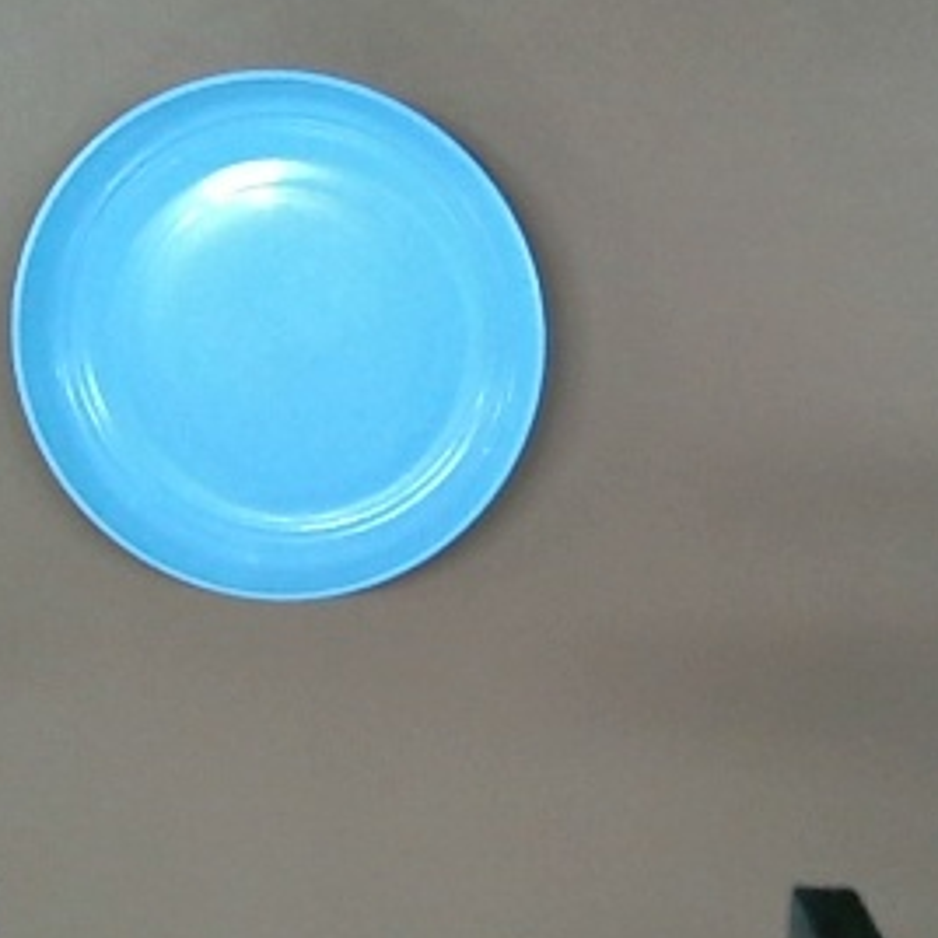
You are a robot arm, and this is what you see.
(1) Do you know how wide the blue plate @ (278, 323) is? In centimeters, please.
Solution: My estimate is 20.0cm.
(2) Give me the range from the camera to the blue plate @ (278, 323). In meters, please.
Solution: I'd estimate 0.521m.
